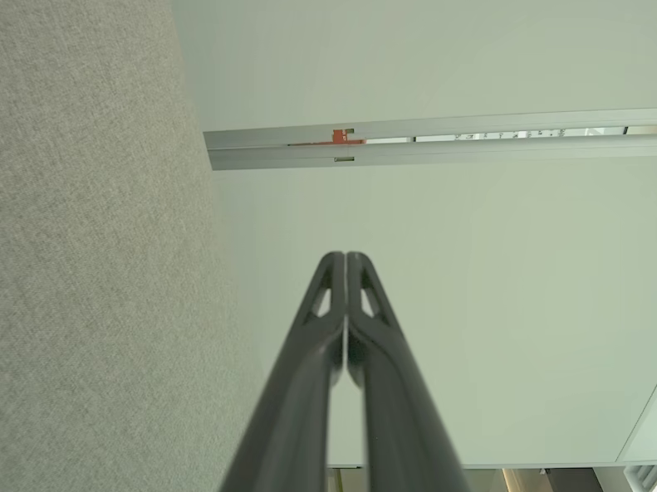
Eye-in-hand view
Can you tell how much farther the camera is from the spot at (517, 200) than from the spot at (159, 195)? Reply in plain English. Compared with the spot at (159, 195), the spot at (517, 200) is farther from the lens by 17.3 inches.
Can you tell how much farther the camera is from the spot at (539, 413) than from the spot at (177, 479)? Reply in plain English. Compared with the spot at (177, 479), the spot at (539, 413) is farther from the lens by 27.9 inches.
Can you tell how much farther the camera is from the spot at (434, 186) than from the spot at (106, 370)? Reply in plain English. Compared with the spot at (106, 370), the spot at (434, 186) is farther from the lens by 19.6 inches.
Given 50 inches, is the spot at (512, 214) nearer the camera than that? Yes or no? yes
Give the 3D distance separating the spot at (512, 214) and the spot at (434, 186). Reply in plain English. Measured point to point, the spot at (512, 214) and the spot at (434, 186) are 6.1 inches apart.
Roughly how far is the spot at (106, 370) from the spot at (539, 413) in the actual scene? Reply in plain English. The estimated distance from the spot at (539, 413) to the spot at (106, 370) is 42.4 inches.
